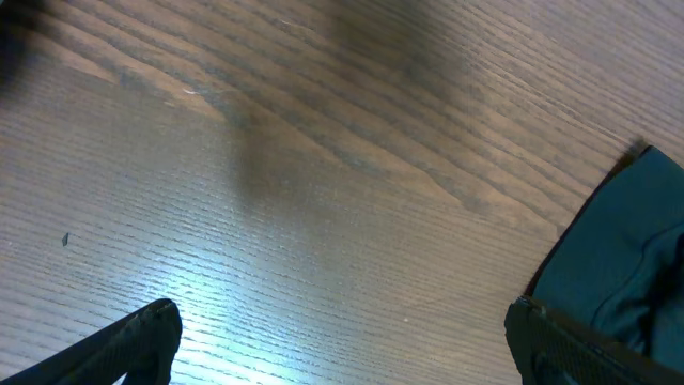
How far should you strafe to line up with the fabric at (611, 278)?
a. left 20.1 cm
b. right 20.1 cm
b.
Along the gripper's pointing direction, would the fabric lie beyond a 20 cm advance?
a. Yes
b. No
b.
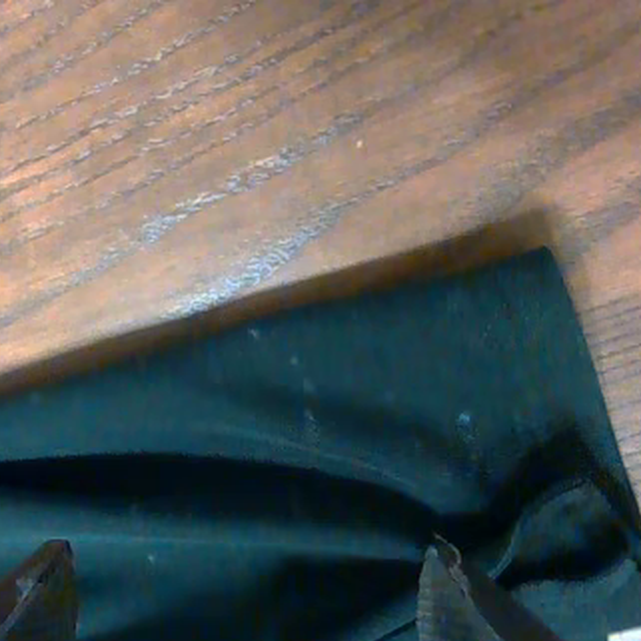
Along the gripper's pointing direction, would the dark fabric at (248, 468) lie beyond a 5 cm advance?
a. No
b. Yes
b.
